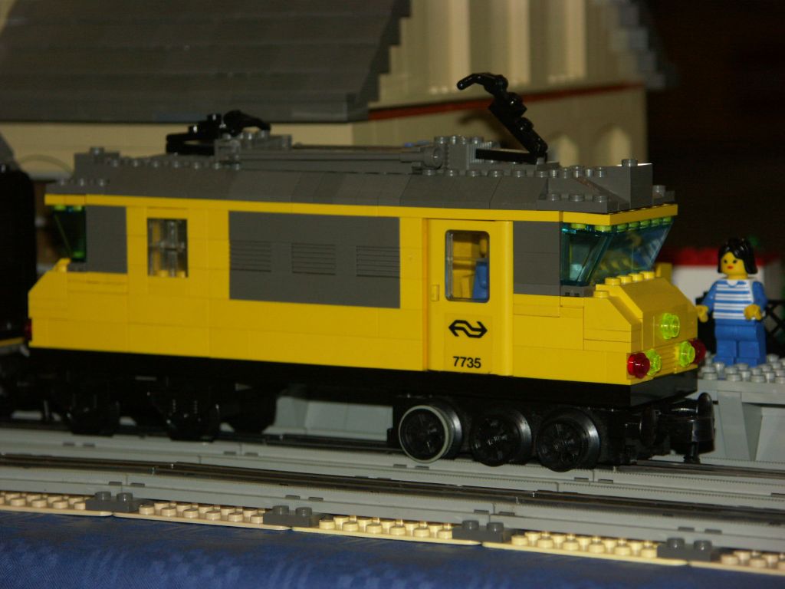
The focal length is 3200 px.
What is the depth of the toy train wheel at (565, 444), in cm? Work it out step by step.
Edges: (536, 440), (601, 440)
Real size ≈ 2.0 cm
Size in the image = 601 − 536 = 65 px
Distance = focal length × real size / size in the image = 3200 × 2.0 / 65 = 98.5 cm
